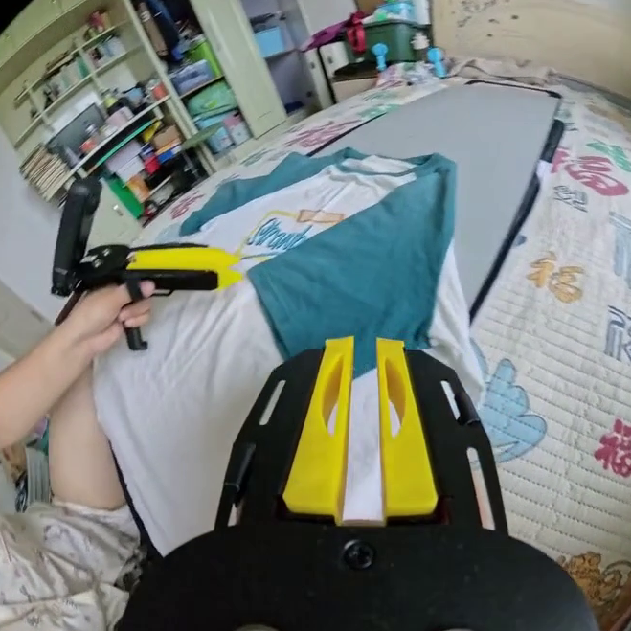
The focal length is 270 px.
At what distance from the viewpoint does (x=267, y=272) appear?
0.59 m

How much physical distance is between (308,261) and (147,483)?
1.805 ft

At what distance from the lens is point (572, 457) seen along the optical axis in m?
0.22

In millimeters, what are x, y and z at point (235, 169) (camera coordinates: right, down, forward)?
(-449, -788, 1337)

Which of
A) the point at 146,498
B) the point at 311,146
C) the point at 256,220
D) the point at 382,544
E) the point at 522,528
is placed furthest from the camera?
the point at 311,146

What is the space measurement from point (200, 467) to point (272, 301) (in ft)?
1.08

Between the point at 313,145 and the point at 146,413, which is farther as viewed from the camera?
the point at 313,145

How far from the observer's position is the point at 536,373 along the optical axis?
1.004 ft

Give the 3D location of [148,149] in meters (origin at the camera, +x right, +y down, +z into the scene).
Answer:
(-2.612, -2.559, 3.355)

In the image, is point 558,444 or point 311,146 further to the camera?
point 311,146

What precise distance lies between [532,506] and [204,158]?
4589 millimetres

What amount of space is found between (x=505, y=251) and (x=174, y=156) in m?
4.40

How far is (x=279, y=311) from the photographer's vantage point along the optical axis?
50.8 cm

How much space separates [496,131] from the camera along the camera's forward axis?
72.7 cm

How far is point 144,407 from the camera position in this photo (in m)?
0.51

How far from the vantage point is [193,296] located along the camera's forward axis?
658mm

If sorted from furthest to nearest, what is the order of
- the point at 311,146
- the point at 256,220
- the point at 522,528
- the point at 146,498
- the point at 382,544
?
the point at 311,146
the point at 256,220
the point at 146,498
the point at 522,528
the point at 382,544

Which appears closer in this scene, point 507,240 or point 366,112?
point 507,240

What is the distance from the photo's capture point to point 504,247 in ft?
1.40

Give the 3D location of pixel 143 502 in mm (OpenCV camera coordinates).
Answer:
(-354, 342, 391)

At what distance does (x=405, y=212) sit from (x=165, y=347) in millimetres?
627

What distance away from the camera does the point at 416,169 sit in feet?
2.15

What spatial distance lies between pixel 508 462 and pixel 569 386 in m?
0.16
